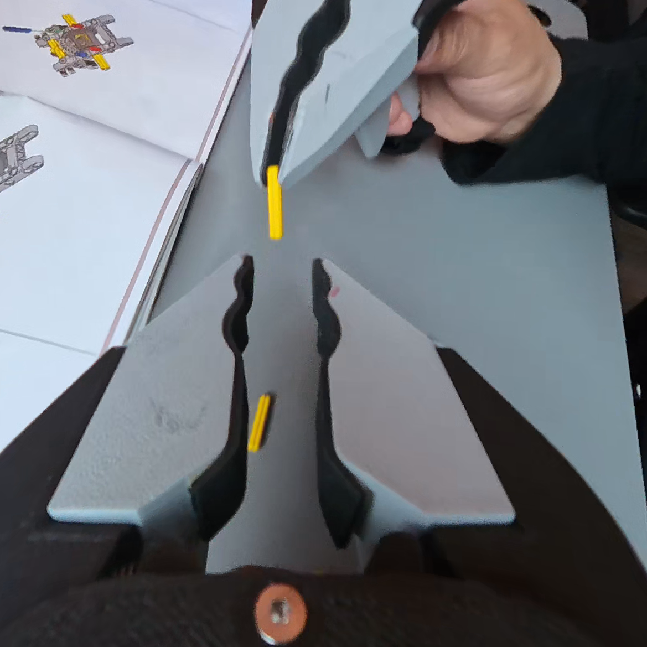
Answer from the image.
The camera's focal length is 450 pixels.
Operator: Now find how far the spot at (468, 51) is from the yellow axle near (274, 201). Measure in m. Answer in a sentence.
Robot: In the real scene, the yellow axle near (274, 201) and the spot at (468, 51) are separated by 0.122 m, point to point.
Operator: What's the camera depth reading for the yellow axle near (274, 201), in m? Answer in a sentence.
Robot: The yellow axle near (274, 201) lies at roughly 0.144 m from the camera.
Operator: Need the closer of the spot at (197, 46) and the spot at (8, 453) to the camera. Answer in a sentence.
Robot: Of the spot at (197, 46) and the spot at (8, 453), the camera is closer to the spot at (8, 453).
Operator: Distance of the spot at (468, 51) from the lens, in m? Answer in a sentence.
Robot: As far as I can tell, the spot at (468, 51) is 0.195 m from the camera.
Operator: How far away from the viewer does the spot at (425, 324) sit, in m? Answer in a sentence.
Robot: Seen from the camera, the spot at (425, 324) lies at a depth of 0.247 m.
